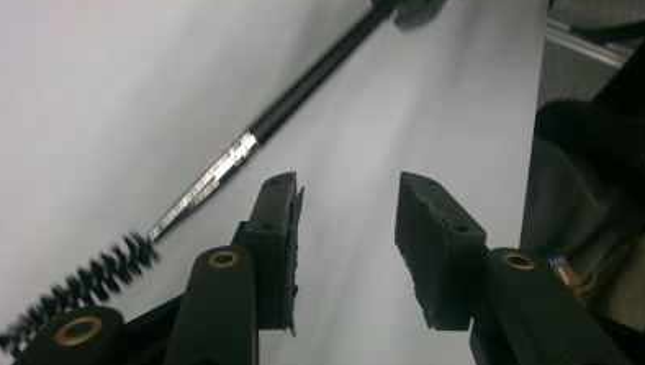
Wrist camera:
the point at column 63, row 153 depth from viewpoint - 162 millimetres.
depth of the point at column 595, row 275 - 255 millimetres.
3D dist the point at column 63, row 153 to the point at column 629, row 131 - 388 millimetres.
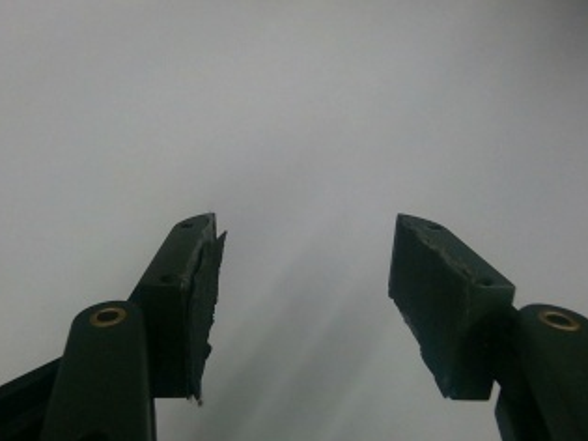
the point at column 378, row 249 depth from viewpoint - 191 millimetres.
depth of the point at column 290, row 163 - 213 millimetres.
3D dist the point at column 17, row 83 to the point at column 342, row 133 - 198 millimetres.
